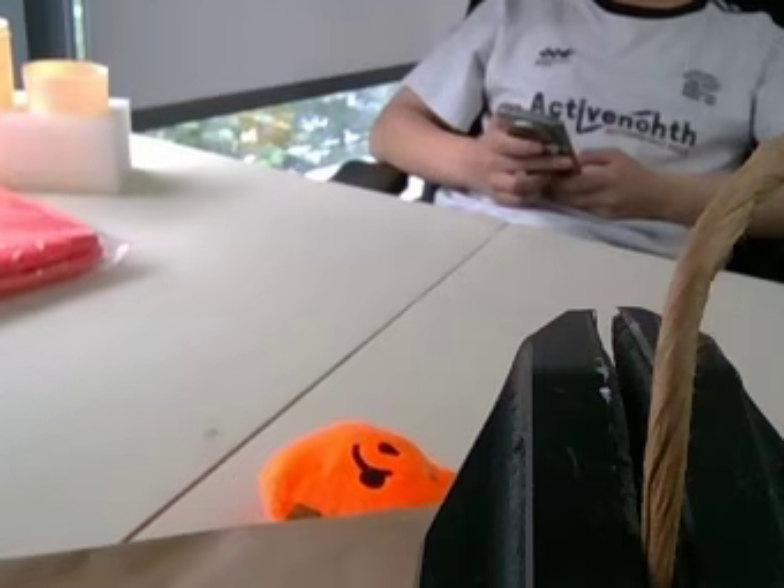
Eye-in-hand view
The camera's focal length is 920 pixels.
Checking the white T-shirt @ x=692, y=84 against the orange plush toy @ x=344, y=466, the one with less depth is the orange plush toy.
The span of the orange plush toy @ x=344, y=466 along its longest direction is 6.9 centimeters.
